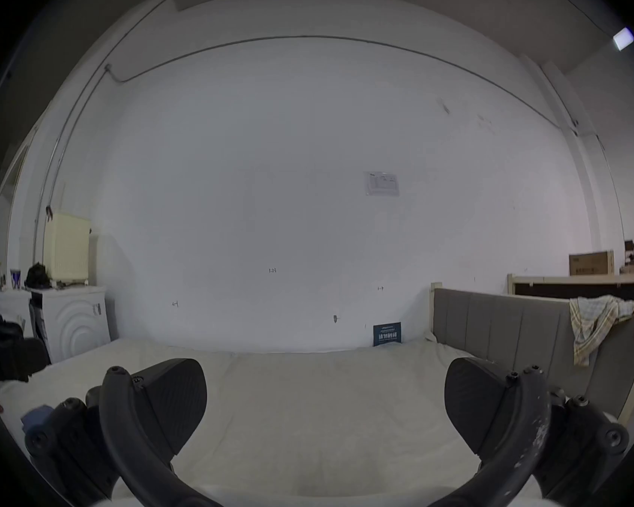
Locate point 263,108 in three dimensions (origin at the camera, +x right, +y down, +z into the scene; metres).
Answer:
(-0.382, -1.012, 1.239)

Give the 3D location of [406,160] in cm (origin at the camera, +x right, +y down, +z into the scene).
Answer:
(59.5, -63.3, 126.6)

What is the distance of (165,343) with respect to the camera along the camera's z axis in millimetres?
1069

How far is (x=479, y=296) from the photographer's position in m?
0.716

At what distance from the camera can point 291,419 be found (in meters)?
0.497

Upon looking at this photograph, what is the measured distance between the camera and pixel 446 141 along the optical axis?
1.307m

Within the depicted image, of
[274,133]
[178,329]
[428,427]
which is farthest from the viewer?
[274,133]

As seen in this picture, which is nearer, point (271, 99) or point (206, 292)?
point (206, 292)

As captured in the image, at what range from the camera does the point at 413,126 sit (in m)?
1.297

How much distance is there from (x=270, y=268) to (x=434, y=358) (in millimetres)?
953

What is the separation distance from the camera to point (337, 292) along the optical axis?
1.163 meters

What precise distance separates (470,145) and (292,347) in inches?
79.93

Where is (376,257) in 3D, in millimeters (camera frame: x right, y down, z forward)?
(346, 22, 1195)

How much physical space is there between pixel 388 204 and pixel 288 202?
0.602m

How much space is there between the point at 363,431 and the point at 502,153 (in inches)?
93.01

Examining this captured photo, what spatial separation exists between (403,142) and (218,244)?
4.532 feet

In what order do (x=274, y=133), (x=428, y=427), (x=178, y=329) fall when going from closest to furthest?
(x=428, y=427) → (x=178, y=329) → (x=274, y=133)

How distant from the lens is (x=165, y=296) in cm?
110.4

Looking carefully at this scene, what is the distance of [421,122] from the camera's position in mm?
1307

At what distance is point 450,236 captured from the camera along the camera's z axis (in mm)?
1236

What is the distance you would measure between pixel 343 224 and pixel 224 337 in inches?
37.38

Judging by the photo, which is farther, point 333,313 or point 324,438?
point 333,313

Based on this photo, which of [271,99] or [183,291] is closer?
[183,291]
